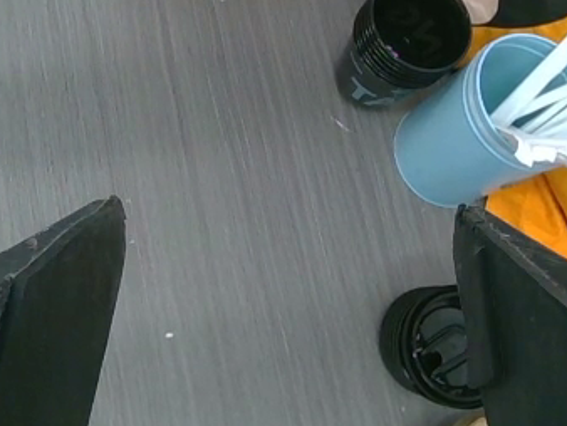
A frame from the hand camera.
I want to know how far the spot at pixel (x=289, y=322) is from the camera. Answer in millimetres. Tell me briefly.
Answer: Maybe 563 millimetres.
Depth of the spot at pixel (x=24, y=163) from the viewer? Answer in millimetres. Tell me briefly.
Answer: 536 millimetres from the camera.
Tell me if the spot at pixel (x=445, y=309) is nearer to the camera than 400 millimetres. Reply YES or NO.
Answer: NO
